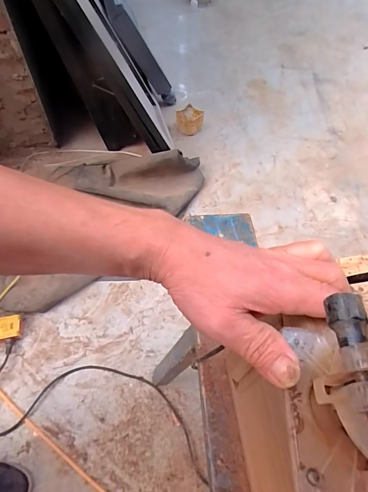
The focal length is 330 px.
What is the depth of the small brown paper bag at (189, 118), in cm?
160.9
